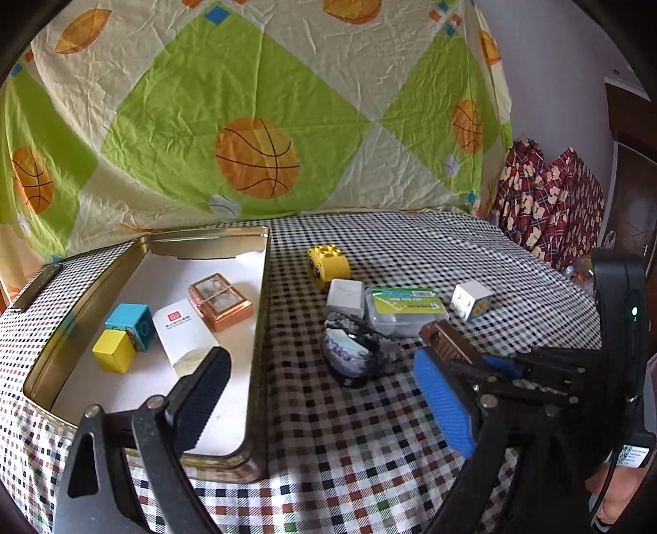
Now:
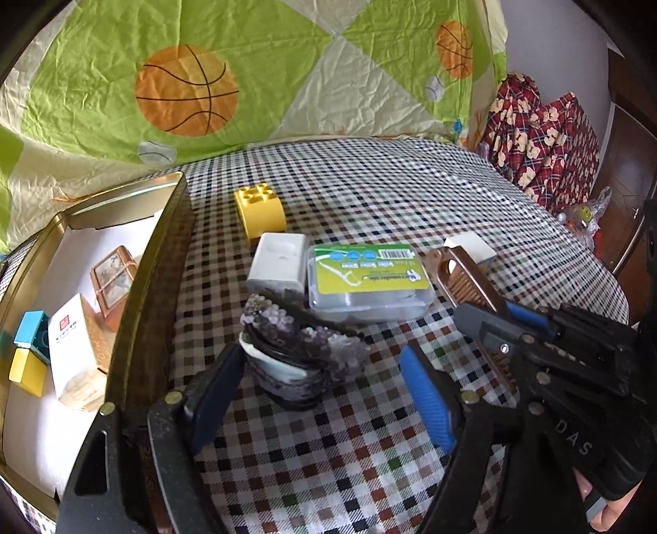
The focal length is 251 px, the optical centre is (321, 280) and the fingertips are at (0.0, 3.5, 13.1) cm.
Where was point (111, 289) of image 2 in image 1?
[216, 301]
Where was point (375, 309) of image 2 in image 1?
[411, 325]
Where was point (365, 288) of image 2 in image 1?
[405, 311]
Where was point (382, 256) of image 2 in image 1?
[414, 294]
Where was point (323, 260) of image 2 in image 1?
[377, 295]
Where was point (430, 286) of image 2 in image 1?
[446, 312]
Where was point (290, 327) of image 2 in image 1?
[356, 331]
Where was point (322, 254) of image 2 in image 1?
[376, 292]
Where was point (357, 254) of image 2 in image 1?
[398, 293]
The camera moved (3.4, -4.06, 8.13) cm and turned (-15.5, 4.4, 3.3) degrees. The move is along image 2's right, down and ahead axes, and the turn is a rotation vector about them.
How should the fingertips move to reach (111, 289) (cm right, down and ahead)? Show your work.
Match in image 1: (216, 301)
Lens distortion: too large to triangulate
Depth by eye ≈ 13.5 cm
Right of the camera ≈ -15.2 cm
Down from the camera ≈ 0.6 cm
Offset = (right, down, depth) − fingertips = (-15.2, 0.6, 13.5) − (0.0, 3.5, 13.1) = (-15.2, -2.9, 0.4) cm
Would the fingertips close on that exact spot? no
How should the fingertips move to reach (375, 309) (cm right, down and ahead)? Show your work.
Match in image 1: (411, 325)
Lens distortion: small
Without the rotation = (411, 325) rotated by (15.5, -4.4, -3.3) degrees = (389, 252)
Parallax in y = 252 − 309 = -57 px
Pixels from centre = 252 − 280 = -28 px
Depth = (focal length × move down − pixels from centre × move ahead) ÷ parallax = (251 × (-4.06) − (-28) × 8.13) ÷ (-57) = (-1019.06 − (-227.64)) ÷ (-57) = -791.42 ÷ (-57) = 13.9 cm
Right of the camera = (x − centre x) × depth ÷ focal length = (375 − 321) × 13.9 ÷ 251 = 3.0 cm
Down from the camera = (y − centre y) × depth ÷ focal length = (309 − 280) × 13.9 ÷ 251 = 1.6 cm
Offset = (right, down, depth) − fingertips = (3.0, 1.6, 13.9) − (0.0, 3.5, 13.1) = (3.0, -1.9, 0.8) cm
Would the fingertips close on that exact spot? maybe
